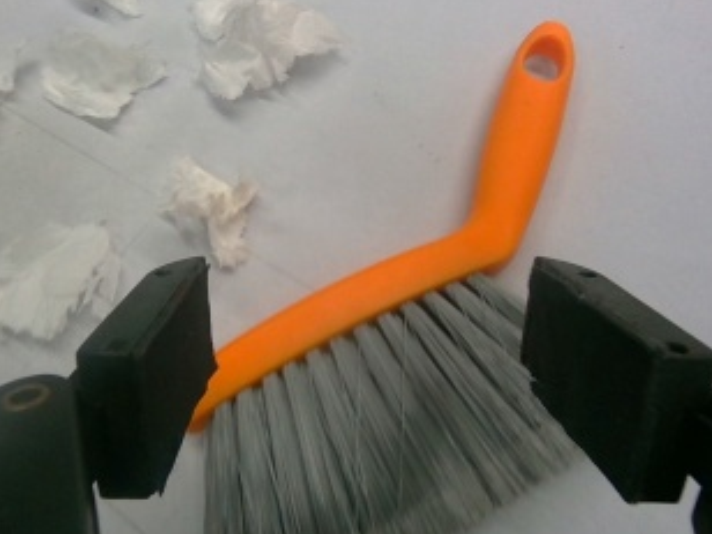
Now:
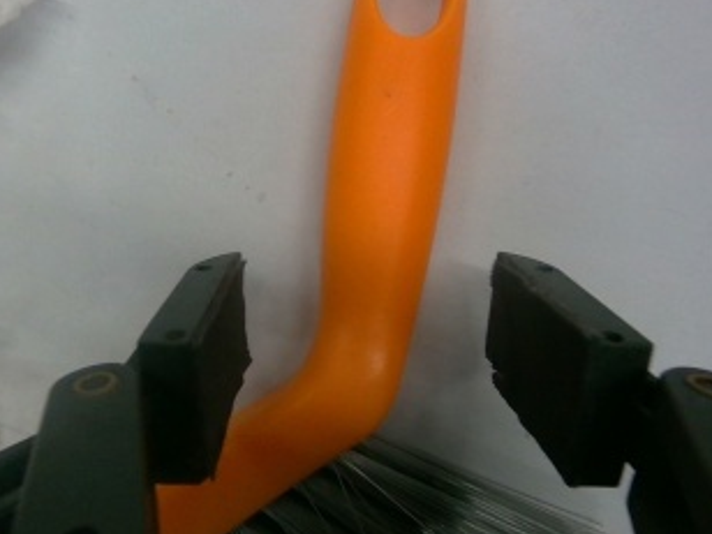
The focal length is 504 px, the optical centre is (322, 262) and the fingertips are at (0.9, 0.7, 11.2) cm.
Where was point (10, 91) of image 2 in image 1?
[303, 90]
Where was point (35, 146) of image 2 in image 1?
[311, 116]
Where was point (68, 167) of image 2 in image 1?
[326, 129]
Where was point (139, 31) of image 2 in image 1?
[382, 74]
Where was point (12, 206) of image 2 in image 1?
[290, 142]
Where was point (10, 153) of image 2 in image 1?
[296, 117]
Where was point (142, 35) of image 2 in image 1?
[383, 76]
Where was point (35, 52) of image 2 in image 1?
[322, 75]
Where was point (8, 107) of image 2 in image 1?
[300, 97]
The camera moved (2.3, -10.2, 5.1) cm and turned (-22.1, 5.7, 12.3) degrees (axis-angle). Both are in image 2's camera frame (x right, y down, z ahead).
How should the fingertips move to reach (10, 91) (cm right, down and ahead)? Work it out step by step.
Same point in image 1: (303, 90)
Lens distortion: small
Corrected for the turn = (303, 90) rotated by (22.1, -5.7, -12.3) degrees = (170, -161)
Parallax in y = -161 − 91 = -252 px
Pixels from centre = -161 − 262 = -423 px
Depth = (focal length × move down − pixels from centre × move ahead) / parallax = (504 × (-10.2) − (-423) × 5.1) / (-252) = (-5140.8 − (-2157.3)) / (-252) = -2983.5 / (-252) = 11.8 cm
Right of the camera = (x − centre x) × depth / focal length = (10 − 322) × 11.8 / 504 = -7.3 cm
Down from the camera = (y − centre y) × depth / focal length = (91 − 262) × 11.8 / 504 = -4.0 cm
Offset = (right, down, depth) − fingertips = (-7.3, -4.0, 11.8) − (0.9, 0.7, 11.2) = (-8.2, -4.7, 0.6) cm
Between the fingers? no
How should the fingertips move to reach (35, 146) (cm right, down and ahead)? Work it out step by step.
Same point in image 1: (311, 116)
Lens distortion: small
Corrected for the turn = (311, 116) rotated by (22.1, -5.7, -12.3) degrees = (190, -123)
Parallax in y = -123 − 146 = -269 px
Pixels from centre = -123 − 262 = -385 px
Depth = (focal length × move down − pixels from centre × move ahead) / parallax = (504 × (-10.2) − (-385) × 5.1) / (-269) = (-5140.8 − (-1963.5)) / (-269) = -3177.3 / (-269) = 11.8 cm
Right of the camera = (x − centre x) × depth / focal length = (35 − 322) × 11.8 / 504 = -6.7 cm
Down from the camera = (y − centre y) × depth / focal length = (146 − 262) × 11.8 / 504 = -2.7 cm
Offset = (right, down, depth) − fingertips = (-6.7, -2.7, 11.8) − (0.9, 0.7, 11.2) = (-7.6, -3.4, 0.6) cm
Between the fingers? no
